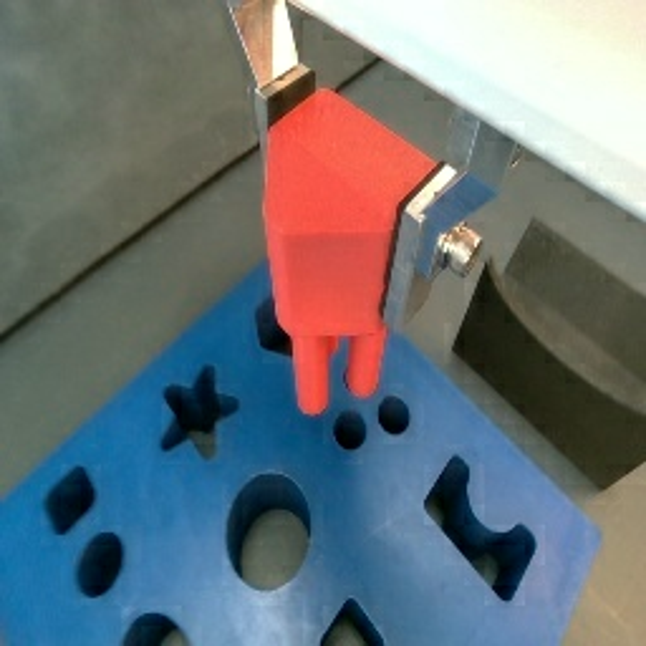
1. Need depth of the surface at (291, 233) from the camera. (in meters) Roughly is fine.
Depth: 0.12 meters.
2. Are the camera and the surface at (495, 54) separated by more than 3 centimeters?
yes
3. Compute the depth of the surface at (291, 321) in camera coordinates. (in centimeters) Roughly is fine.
Roughly 14 centimeters.
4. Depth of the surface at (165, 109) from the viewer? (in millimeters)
362 millimeters, roughly.
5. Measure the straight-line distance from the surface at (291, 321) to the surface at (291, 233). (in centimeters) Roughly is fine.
I get 3 centimeters.
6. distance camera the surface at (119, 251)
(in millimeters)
It's 354 millimeters away.
